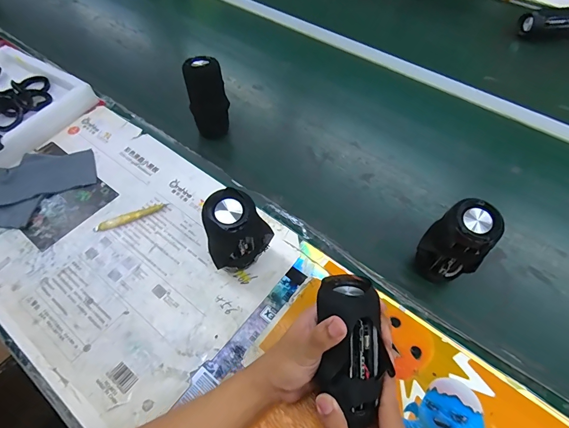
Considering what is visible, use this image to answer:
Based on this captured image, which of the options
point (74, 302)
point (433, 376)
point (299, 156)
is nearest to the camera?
point (433, 376)

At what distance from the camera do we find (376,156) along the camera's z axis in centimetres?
66.9

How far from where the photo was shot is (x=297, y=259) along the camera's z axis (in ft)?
1.74

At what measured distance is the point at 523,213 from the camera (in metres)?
0.61

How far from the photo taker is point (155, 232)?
55.6 cm

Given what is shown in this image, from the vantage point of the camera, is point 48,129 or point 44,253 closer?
point 44,253

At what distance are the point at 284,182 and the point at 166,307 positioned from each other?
0.30m

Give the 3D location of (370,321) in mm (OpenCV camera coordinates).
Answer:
(88, 109, 352)

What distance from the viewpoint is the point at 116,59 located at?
3.068 ft

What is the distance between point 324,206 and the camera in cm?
61.5

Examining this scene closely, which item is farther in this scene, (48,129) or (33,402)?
(33,402)

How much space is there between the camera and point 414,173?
25.64 inches

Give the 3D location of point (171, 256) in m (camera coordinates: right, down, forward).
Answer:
(-0.175, 0.065, 0.533)

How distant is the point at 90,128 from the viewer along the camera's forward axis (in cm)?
69.9

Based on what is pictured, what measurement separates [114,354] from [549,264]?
65.5cm

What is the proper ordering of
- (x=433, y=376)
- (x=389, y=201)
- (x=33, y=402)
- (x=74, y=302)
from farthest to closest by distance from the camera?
(x=33, y=402), (x=389, y=201), (x=74, y=302), (x=433, y=376)

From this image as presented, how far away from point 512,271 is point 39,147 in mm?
863

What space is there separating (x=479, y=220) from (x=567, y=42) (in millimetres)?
900

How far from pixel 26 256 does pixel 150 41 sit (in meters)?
0.68

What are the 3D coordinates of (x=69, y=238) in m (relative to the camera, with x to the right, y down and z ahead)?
(-0.346, 0.039, 0.553)

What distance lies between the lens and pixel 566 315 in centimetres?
50.0

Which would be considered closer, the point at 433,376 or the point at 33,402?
the point at 433,376

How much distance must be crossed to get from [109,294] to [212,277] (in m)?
0.15
